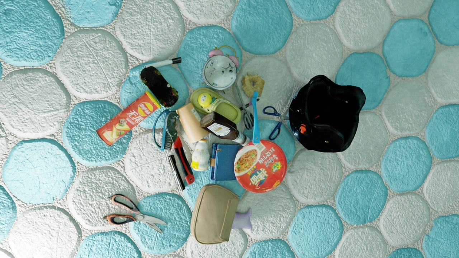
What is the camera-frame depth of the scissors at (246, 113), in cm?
114.4
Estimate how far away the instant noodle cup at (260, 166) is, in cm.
118.2
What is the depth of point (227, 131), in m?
1.10
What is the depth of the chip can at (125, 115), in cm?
108.7
